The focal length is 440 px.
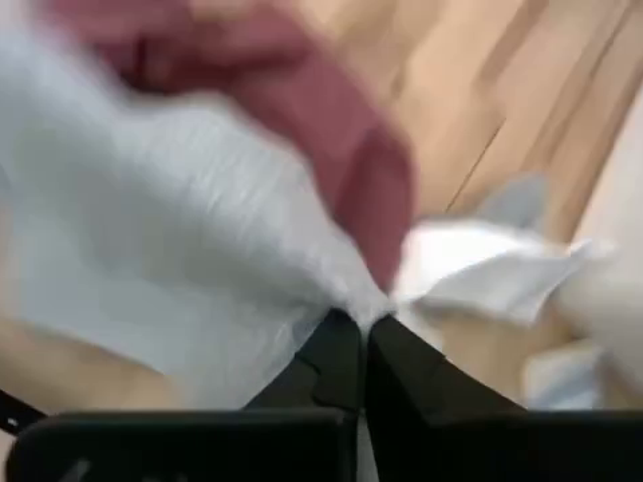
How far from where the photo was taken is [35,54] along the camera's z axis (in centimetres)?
13.8

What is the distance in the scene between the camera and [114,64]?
19.8 centimetres

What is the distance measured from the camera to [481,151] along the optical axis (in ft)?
1.045

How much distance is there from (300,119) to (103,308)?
0.427ft

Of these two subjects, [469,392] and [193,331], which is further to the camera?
[193,331]

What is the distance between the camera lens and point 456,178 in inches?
12.07

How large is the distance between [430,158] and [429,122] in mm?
25

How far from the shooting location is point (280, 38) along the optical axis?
0.227 metres

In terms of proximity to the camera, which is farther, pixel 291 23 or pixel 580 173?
pixel 580 173

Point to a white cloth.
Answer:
(165,255)

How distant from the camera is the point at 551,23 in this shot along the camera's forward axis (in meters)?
0.361

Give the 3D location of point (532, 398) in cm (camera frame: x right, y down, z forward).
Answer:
(16.0, 12.0, 32.8)

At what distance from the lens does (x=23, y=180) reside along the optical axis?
16.8 cm

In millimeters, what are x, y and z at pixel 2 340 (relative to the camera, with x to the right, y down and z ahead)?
(-140, 44, 186)

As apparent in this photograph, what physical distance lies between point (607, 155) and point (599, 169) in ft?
0.062

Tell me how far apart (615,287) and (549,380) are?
0.090m

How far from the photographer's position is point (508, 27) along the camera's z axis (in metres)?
0.338

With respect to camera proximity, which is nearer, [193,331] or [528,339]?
[193,331]
